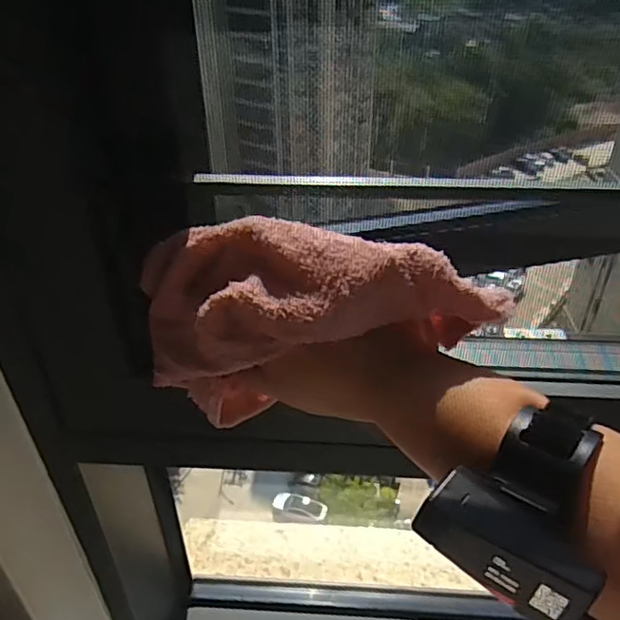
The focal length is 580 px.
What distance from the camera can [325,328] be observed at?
30.0 cm

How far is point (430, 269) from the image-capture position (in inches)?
11.59

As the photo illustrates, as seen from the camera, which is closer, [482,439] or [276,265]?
[482,439]

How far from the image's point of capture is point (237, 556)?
80.6 centimetres

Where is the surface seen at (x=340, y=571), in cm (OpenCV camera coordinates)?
(4.2, 36.0, 79.0)

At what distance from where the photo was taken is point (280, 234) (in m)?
0.32

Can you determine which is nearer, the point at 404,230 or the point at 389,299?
the point at 389,299

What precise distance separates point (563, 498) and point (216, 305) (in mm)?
190

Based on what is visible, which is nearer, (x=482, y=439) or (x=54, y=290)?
(x=482, y=439)

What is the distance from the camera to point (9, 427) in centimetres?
40.1

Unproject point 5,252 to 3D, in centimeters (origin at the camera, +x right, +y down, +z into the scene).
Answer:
(-19.3, -3.6, 36.4)

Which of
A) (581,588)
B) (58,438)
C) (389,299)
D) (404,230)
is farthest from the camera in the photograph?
(404,230)

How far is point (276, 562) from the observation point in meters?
0.80

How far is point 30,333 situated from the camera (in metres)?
0.39

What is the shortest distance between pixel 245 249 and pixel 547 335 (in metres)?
0.27

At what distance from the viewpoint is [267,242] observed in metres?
0.31

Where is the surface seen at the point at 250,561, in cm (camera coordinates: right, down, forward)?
(-8.3, 34.9, 80.0)

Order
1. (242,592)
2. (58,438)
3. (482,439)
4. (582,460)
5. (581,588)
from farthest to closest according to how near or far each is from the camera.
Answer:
(242,592) > (58,438) > (482,439) > (582,460) > (581,588)

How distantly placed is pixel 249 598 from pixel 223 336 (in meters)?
0.53

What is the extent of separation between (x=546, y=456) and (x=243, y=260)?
17.9cm

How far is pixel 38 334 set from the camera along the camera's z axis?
392 mm

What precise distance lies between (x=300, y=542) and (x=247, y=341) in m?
0.60
